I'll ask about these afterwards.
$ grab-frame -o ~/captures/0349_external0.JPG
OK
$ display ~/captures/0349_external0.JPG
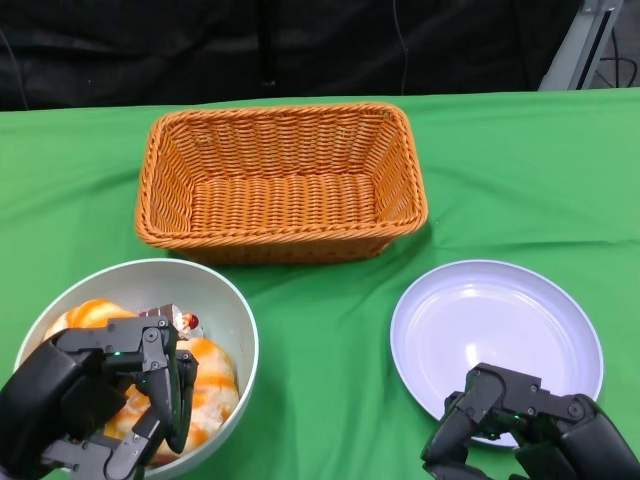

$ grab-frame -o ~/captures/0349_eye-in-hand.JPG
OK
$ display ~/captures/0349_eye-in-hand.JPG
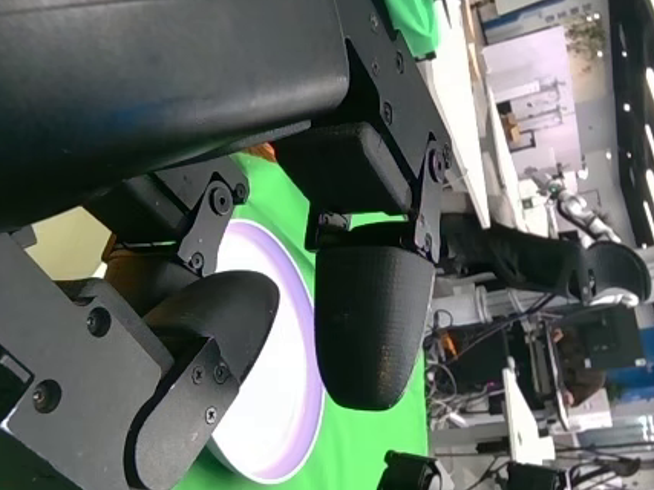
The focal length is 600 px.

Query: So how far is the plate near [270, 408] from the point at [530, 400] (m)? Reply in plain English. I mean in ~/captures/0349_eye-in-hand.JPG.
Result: My estimate is 3.19 m.
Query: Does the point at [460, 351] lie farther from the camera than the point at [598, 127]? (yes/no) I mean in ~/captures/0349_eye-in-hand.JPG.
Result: No
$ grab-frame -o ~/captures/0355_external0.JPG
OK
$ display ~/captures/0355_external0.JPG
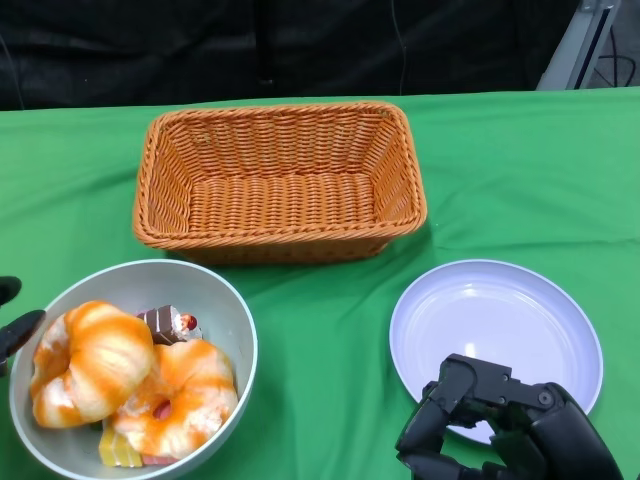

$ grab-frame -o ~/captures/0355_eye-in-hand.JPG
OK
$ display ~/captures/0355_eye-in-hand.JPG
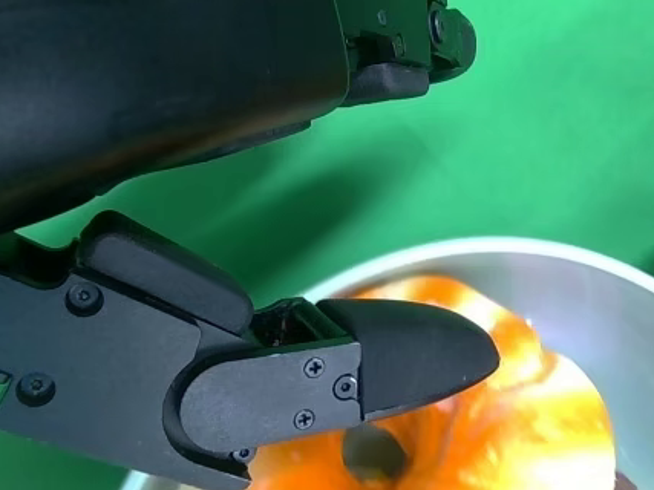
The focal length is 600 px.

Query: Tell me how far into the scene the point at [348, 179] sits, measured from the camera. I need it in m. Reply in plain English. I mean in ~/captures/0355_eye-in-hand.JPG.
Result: About 0.24 m from the camera.
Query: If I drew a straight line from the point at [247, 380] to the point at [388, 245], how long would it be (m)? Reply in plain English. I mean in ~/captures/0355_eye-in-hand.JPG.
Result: About 0.14 m.
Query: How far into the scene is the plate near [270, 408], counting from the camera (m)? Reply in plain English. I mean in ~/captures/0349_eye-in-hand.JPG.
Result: Close to 0.48 m.
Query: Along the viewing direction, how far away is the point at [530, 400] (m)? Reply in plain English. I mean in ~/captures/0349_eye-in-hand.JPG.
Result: Somewhere near 3.33 m.
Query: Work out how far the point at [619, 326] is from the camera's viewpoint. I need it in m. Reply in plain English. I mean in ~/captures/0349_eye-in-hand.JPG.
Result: Approximately 3.26 m.
